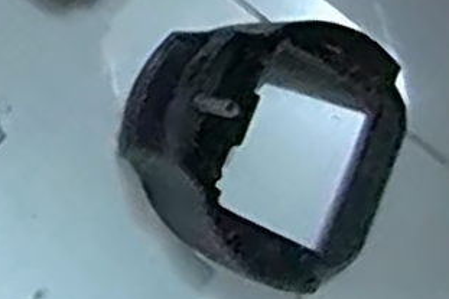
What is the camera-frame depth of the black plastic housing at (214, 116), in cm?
42.6
